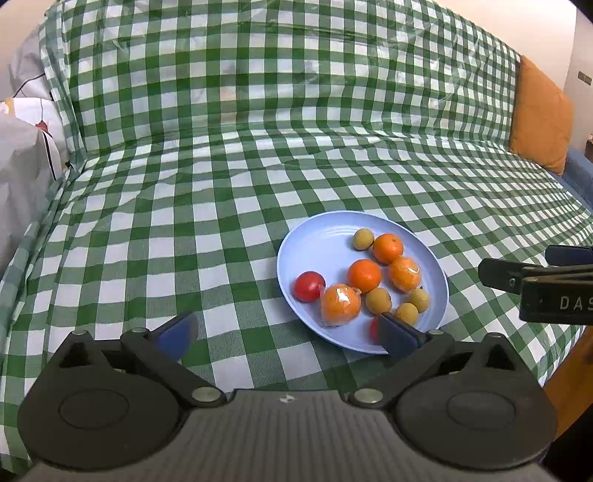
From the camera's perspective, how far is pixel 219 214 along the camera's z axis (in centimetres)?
37.3

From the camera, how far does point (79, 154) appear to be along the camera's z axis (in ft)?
1.317

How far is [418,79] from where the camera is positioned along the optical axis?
0.573 meters

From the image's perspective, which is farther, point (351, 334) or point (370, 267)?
point (370, 267)

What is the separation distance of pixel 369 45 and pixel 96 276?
0.706 meters

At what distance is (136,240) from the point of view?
1.041 ft

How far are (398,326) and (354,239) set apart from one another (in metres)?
0.236

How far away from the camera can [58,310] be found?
0.225 m

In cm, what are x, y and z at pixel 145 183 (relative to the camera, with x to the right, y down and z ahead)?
(-23.9, -10.6, 40.3)

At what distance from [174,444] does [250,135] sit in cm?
56.5

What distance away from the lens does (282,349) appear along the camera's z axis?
242 mm

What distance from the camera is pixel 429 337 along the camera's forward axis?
87 mm

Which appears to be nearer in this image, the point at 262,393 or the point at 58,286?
the point at 262,393

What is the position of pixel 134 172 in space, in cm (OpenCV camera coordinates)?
(-27.8, -13.4, 42.5)

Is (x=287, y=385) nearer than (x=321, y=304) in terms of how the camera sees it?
Yes

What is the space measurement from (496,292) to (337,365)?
26.2 cm

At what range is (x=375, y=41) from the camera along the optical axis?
501 mm

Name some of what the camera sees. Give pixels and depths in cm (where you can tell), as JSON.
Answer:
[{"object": "light blue plate", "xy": [318, 244], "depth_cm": 33.7}, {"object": "green-and-white checked cloth", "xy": [222, 185], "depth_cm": 41.3}, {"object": "orange cushion", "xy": [539, 118]}]
